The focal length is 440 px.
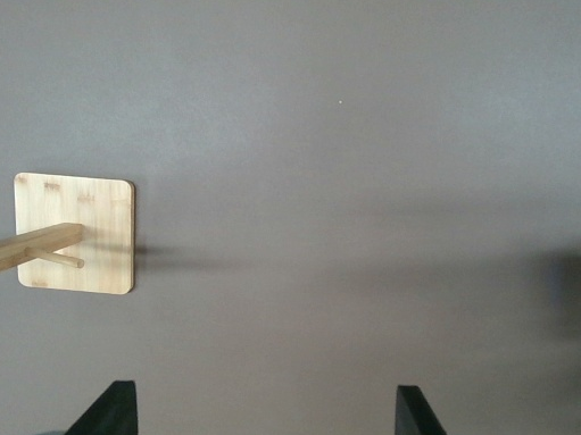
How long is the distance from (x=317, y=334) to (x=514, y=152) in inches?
14.41

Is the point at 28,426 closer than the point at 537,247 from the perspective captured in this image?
No

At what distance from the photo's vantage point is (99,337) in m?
0.637

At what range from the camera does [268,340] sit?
0.630 meters

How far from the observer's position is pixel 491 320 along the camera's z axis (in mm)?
618

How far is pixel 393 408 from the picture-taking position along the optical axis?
638 millimetres

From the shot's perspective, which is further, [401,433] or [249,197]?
[249,197]

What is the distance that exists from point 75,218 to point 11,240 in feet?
0.446

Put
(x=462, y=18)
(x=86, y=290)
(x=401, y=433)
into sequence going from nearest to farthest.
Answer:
1. (x=401, y=433)
2. (x=462, y=18)
3. (x=86, y=290)

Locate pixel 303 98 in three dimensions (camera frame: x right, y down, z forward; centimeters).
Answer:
(1.6, -15.5, 58.6)

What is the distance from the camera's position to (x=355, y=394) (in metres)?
0.637

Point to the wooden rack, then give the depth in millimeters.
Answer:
[73,234], 586 millimeters

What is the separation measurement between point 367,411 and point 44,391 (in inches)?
19.21

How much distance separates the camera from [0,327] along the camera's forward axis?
2.095 ft

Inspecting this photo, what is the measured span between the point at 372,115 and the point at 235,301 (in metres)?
0.317

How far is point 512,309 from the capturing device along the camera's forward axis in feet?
2.018

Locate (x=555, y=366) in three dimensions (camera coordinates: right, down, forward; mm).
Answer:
(387, 218, 624)

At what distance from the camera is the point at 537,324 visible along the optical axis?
0.617 m
